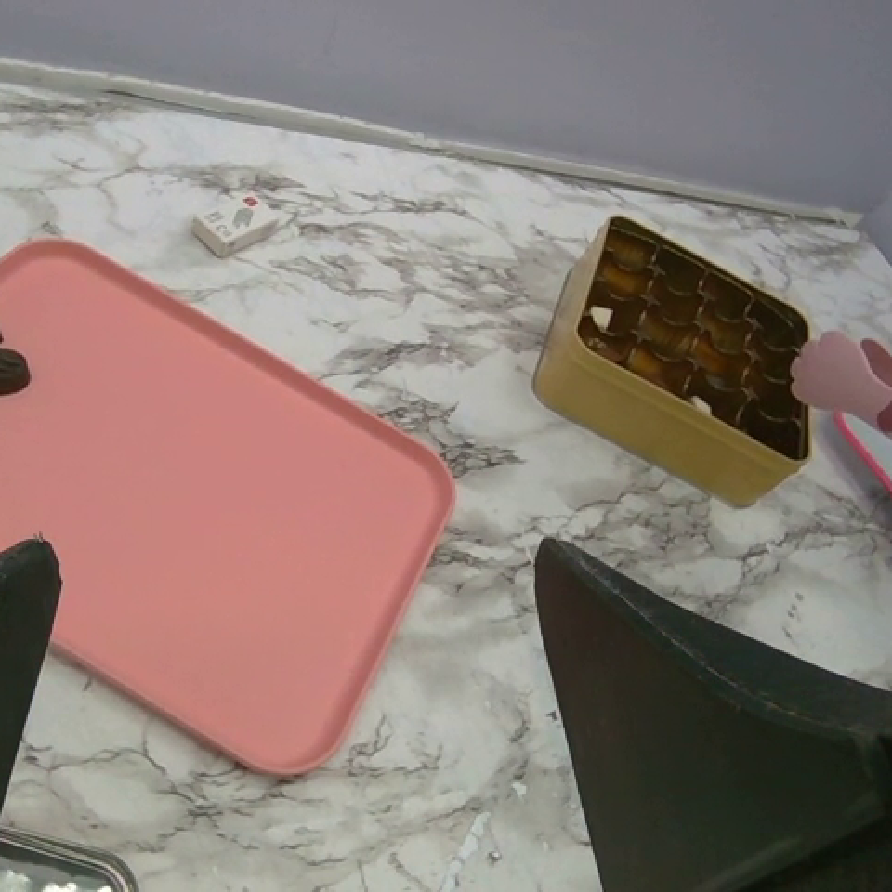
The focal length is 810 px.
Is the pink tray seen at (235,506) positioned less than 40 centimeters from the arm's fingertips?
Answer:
Yes
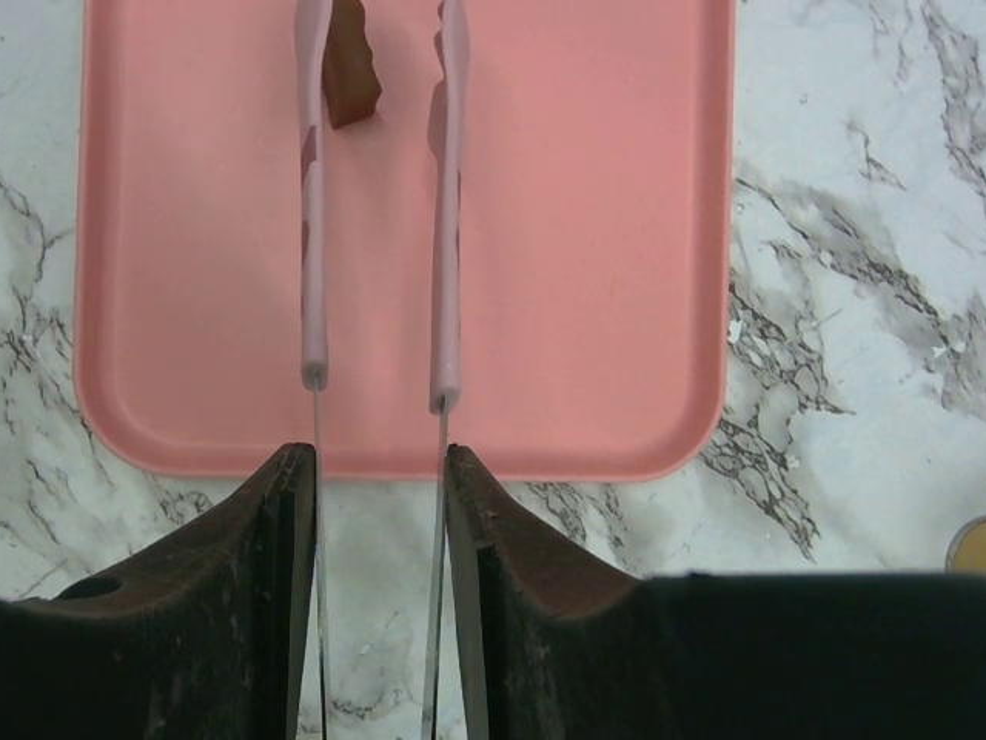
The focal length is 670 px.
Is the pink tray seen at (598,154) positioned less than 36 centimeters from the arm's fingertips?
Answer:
Yes
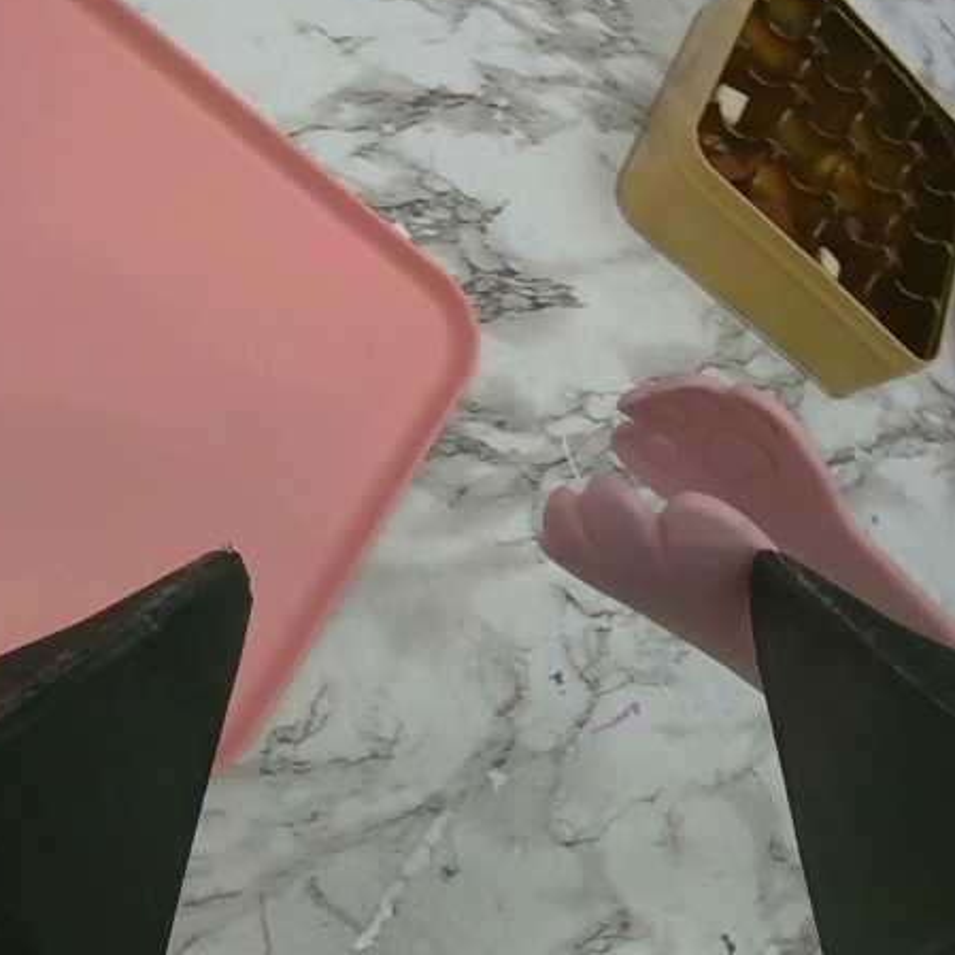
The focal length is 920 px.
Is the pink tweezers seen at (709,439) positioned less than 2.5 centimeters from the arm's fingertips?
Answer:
No
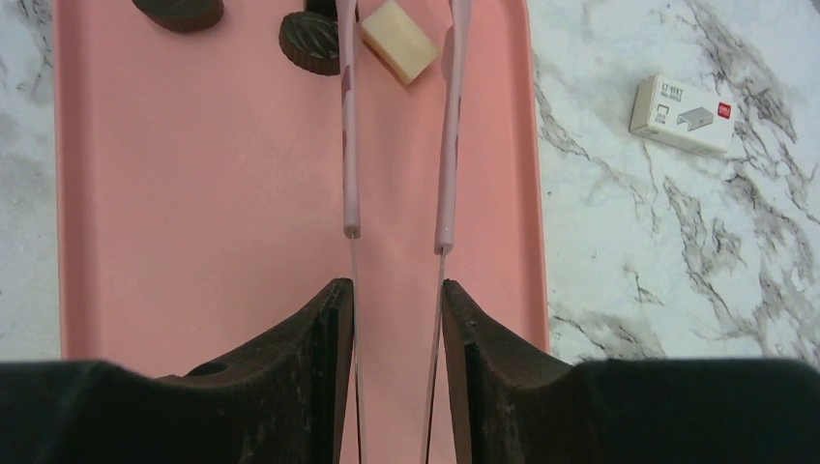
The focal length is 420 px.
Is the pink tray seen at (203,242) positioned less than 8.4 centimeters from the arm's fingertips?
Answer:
No
